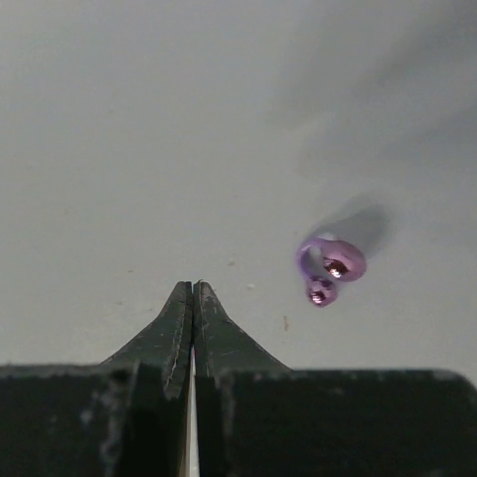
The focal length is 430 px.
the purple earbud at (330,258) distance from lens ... 172 mm
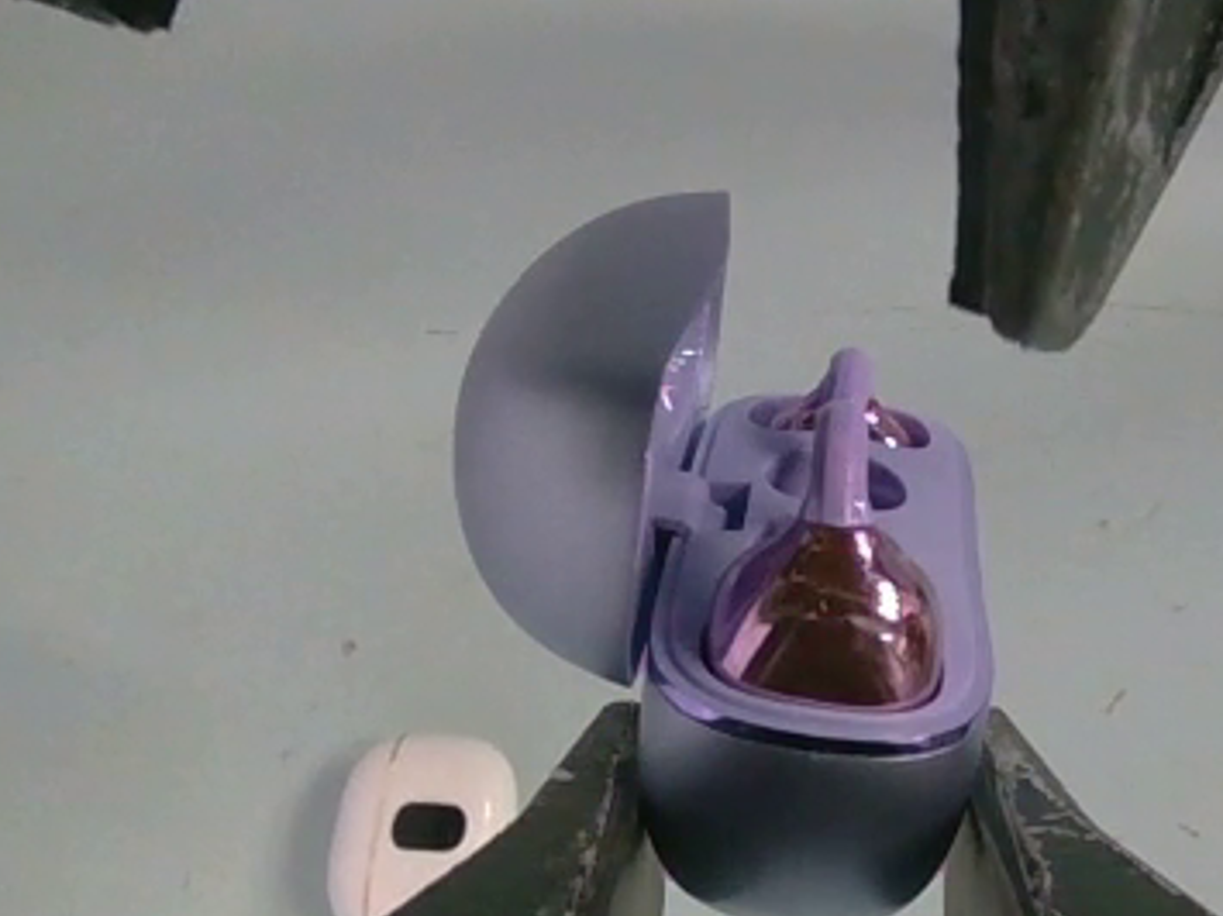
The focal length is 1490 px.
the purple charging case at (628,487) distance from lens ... 109 mm
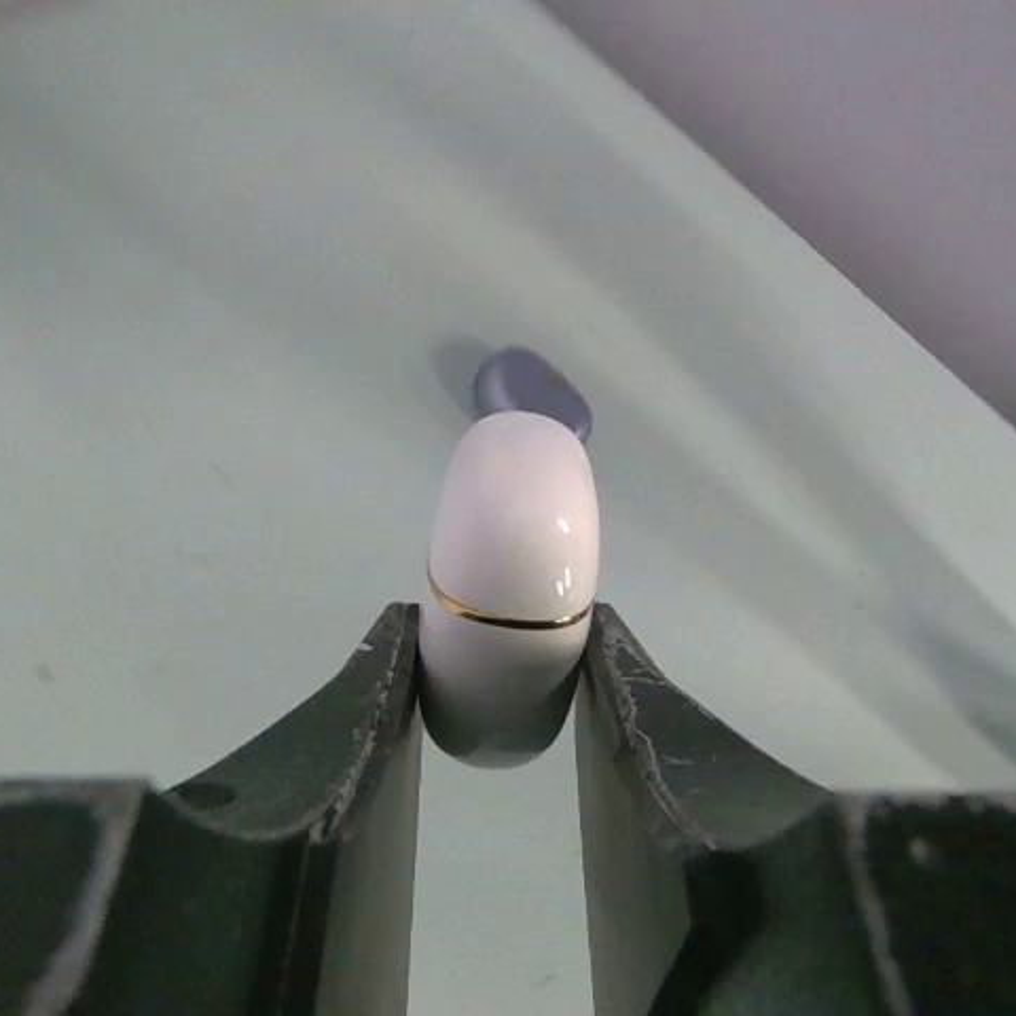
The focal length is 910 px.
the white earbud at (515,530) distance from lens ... 116 mm
